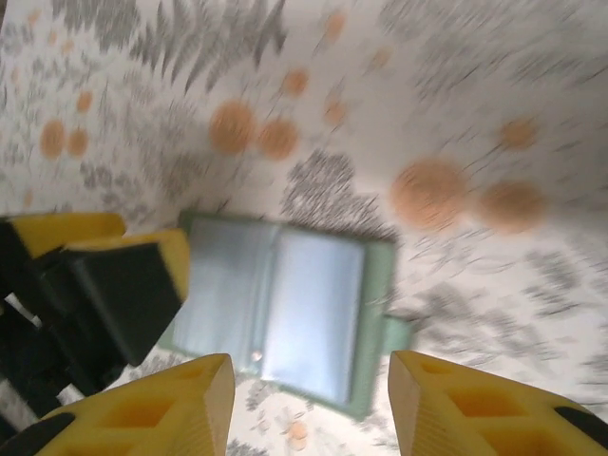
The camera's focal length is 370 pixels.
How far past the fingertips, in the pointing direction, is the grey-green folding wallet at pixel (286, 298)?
13.0cm
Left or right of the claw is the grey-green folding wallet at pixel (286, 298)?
Left
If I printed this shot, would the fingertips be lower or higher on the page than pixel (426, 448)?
Higher
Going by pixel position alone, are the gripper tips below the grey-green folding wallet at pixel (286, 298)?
Yes
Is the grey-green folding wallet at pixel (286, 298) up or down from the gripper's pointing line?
Down
